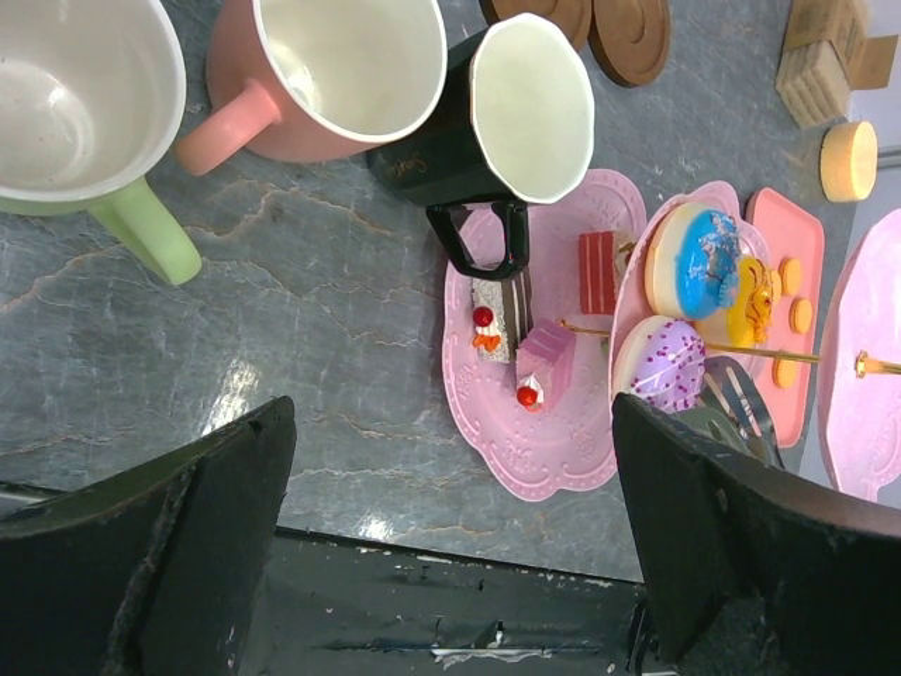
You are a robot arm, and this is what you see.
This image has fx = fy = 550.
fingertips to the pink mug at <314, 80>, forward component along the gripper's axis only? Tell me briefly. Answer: 21.1cm forward.
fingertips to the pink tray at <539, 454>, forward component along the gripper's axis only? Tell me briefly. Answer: 12.8cm forward.
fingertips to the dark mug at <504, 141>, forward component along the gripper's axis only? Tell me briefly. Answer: 20.2cm forward.
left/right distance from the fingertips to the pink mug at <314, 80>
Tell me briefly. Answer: 7.4cm left, more or less.
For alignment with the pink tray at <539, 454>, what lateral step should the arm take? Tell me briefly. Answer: Roughly 6.5cm right.
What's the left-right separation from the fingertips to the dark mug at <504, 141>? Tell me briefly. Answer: Something like 2.8cm right.
